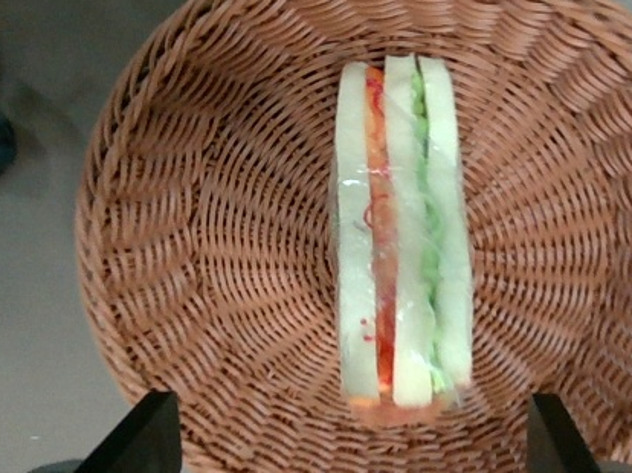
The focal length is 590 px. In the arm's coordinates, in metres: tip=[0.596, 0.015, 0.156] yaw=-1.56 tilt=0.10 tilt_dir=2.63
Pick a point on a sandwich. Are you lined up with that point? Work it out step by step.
Sandwich: at (400, 243)
Spot straight below the gripper: (370, 342)
Offset right in the image ≈ 0.009 m
Offset up in the image ≈ 0.027 m
Image right, in the arm's axes = (cos(yaw), sin(yaw)) = (cos(-1.56), sin(-1.56)) = (0.011, -1.000)
Image up, in the arm's axes = (-sin(yaw), cos(yaw)) = (1.000, 0.011)
Move = offset right × image right + offset up × image up = 0.009 × (0.011, -1.000) + 0.027 × (1.000, 0.011) = (0.027, -0.009) m
Target = tip + move = (0.596, 0.015) + (0.027, -0.009) = (0.623, 0.006) m
Distance to move = √(0.027² + (-0.009)²) = 0.028 m
Lined up (within 0.02 m)? 0.028 ≥ 0.02, so no
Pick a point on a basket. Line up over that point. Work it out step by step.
Basket: at (200, 189)
Spot straight below the gripper: (370, 342)
Offset right in the image ≈ -0.098 m
Offset up in the image ≈ 0.028 m
Image right, in the arm's axes = (cos(yaw), sin(yaw)) = (cos(-1.56), sin(-1.56)) = (0.011, -1.000)
Image up, in the arm's axes = (-sin(yaw), cos(yaw)) = (1.000, 0.011)
Move = offset right × image right + offset up × image up = -0.098 × (0.011, -1.000) + 0.028 × (1.000, 0.011) = (0.027, 0.098) m
Target = tip + move = (0.596, 0.015) + (0.027, 0.098) = (0.623, 0.113) m
Distance to move = √(0.027² + 0.098²) = 0.102 m
Lined up already (within 0.02 m)? 0.102 ≥ 0.02, so no
